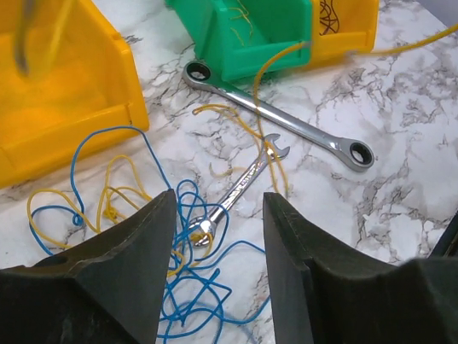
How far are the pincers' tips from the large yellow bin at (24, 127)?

21.8cm.

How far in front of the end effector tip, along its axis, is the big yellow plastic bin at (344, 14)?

37.0cm.

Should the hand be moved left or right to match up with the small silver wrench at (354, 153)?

Right.

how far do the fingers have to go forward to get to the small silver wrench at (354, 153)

16.8cm.

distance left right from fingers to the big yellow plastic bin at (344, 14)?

Right by 15.8cm.

